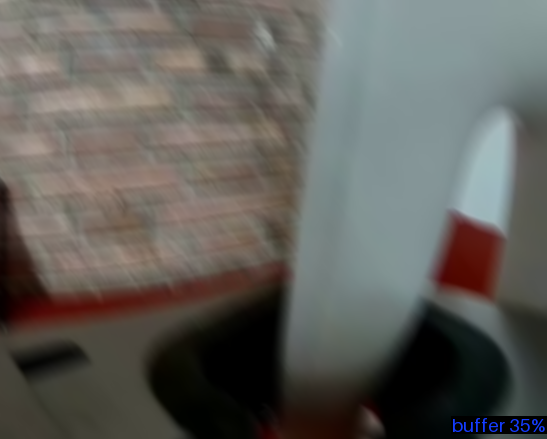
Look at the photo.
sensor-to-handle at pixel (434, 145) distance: 1.8 inches
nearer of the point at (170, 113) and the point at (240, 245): the point at (170, 113)
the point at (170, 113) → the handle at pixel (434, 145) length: 15.4 inches
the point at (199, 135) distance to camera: 15.0 inches
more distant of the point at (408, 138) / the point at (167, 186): the point at (167, 186)
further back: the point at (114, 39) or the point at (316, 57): the point at (316, 57)
